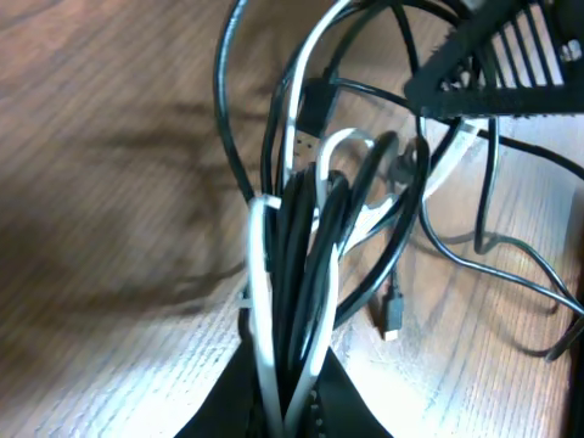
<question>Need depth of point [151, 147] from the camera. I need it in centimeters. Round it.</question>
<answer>17</answer>
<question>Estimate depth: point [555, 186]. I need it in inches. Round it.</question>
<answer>14</answer>
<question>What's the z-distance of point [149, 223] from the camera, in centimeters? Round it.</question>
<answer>17</answer>
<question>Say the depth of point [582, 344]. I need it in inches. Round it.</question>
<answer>12</answer>
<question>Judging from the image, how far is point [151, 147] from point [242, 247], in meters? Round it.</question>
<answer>0.06</answer>
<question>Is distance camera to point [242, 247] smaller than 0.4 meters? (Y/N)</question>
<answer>Y</answer>
